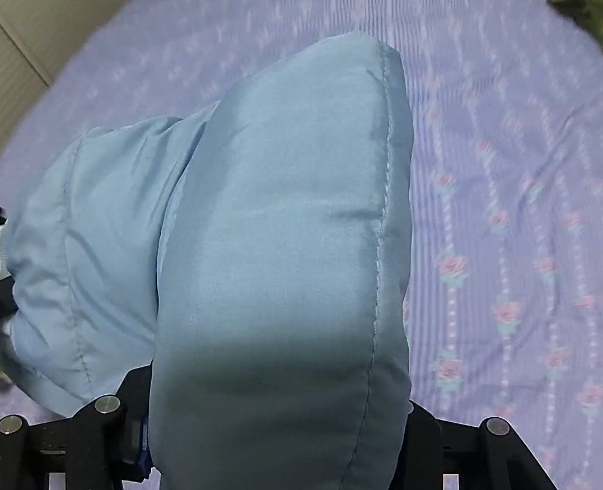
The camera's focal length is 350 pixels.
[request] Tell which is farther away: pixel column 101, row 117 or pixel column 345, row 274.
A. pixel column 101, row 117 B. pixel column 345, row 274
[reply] A
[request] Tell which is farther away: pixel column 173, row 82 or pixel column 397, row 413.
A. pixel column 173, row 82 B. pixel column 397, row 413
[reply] A
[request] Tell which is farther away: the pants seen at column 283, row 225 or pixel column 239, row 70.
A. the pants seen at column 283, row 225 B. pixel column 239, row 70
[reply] B
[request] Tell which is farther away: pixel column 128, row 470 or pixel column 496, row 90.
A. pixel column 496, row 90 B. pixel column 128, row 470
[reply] A
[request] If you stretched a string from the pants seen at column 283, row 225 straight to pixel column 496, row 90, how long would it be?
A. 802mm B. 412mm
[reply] B
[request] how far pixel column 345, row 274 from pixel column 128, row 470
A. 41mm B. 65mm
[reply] B
